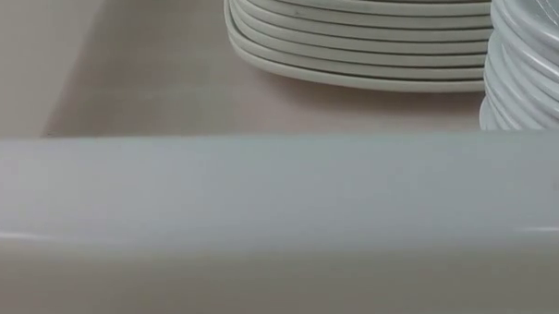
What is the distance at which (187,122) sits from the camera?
0.41 m

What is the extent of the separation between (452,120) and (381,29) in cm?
6.2

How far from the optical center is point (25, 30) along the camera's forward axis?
40.6 centimetres

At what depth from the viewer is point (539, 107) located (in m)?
0.27

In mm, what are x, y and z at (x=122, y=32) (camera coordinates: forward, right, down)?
(490, -91, -72)

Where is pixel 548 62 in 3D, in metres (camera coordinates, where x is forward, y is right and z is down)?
(0.267, 0.088, -0.031)

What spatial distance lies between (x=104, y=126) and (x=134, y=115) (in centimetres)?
1.5

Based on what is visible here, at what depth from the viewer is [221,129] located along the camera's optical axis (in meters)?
0.41

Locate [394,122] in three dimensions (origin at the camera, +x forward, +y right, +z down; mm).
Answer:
(401, 56, -17)

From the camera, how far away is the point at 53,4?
1.450 ft

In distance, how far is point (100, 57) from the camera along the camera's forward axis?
46.9cm

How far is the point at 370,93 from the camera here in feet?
1.37

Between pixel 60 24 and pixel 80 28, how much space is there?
0.03 m

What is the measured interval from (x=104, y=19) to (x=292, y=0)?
0.579 ft

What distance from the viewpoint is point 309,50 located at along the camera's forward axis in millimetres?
383

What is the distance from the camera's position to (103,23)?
0.50 metres
